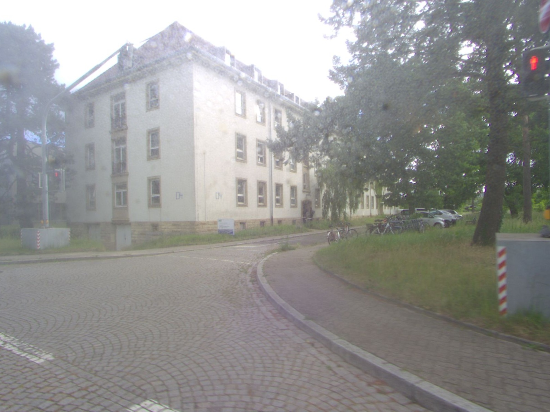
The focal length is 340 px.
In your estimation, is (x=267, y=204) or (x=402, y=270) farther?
(x=267, y=204)

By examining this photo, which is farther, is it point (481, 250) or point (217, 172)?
point (217, 172)

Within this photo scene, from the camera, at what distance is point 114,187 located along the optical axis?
27436 mm

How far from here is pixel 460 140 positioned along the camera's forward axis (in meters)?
22.0

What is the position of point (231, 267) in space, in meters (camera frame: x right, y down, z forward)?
(-1.29, 1.76, 9.92)

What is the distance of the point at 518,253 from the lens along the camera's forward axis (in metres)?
4.16

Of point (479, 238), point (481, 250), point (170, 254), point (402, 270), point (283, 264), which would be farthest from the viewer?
point (170, 254)

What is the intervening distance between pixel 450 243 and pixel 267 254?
21.1ft

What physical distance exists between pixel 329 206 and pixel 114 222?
72.1 feet

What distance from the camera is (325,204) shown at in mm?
38376

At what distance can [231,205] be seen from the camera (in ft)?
85.1

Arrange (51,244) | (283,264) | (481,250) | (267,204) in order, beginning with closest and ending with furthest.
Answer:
(283,264) → (481,250) → (51,244) → (267,204)

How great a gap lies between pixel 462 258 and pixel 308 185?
28.8m

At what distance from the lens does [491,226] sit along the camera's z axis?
37.1ft

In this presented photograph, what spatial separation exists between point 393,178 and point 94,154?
2491 cm

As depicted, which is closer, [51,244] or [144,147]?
[51,244]

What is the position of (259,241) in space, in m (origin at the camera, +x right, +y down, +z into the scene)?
(-0.93, 2.03, 20.13)

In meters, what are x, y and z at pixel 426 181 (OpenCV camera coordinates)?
(10.25, -1.62, 23.43)

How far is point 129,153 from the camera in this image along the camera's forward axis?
2642cm

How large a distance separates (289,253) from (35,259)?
9679 mm

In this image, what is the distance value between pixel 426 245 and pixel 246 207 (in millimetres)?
17724

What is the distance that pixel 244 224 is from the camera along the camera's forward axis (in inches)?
1079

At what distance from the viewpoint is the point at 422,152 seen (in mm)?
21351
